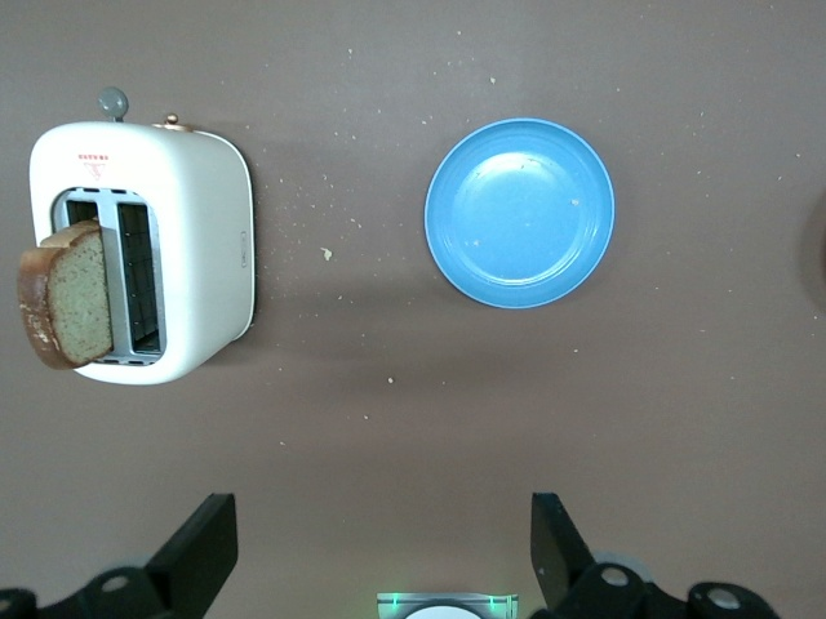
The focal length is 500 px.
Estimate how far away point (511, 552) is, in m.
0.666
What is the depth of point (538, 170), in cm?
52.6
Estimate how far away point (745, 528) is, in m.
0.645
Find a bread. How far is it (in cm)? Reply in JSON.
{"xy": [61, 277], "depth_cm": 36.3}
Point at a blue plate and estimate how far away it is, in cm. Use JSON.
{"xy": [520, 196], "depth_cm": 53.5}
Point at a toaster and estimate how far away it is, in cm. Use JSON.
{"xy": [164, 186], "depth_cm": 39.5}
